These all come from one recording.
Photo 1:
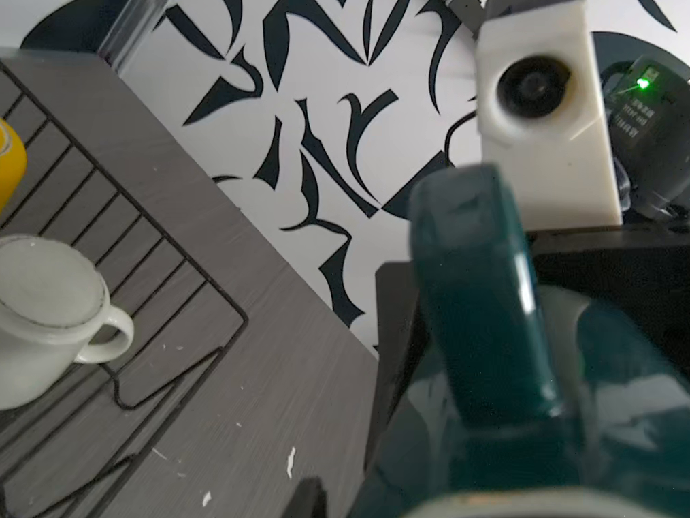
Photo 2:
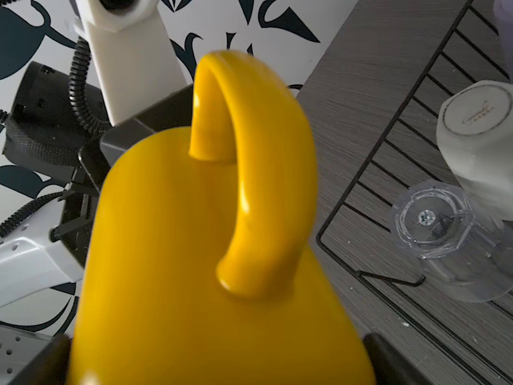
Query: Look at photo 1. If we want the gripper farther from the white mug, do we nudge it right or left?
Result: right
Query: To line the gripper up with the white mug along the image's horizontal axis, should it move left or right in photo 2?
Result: right
